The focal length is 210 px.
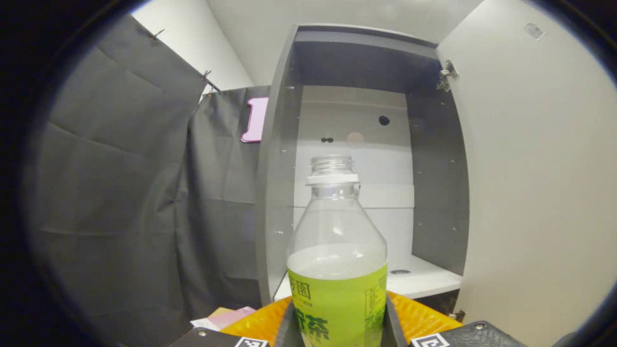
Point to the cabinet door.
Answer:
(547,198)

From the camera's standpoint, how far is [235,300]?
21.64 inches

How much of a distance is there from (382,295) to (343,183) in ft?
0.235

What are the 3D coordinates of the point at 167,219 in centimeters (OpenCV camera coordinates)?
(-53.6, 17.8, 61.4)

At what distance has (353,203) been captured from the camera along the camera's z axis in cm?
10.2

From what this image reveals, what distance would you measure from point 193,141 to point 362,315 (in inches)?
33.28

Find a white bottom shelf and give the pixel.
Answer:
(412, 277)

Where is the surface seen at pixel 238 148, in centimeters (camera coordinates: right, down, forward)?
(-25.9, -10.7, 71.6)

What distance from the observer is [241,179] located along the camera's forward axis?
0.685 meters

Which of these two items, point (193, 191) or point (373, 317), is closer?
point (373, 317)

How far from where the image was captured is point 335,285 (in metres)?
0.077

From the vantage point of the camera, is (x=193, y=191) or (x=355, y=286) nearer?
(x=355, y=286)

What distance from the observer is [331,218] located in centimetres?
9.7

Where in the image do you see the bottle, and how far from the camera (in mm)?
(336,273), 78 mm

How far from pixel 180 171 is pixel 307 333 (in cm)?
79.0

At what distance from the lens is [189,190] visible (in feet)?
2.183

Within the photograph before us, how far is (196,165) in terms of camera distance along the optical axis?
685mm

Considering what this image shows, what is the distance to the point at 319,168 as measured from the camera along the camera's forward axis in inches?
4.27

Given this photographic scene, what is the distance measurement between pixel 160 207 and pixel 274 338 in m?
0.760
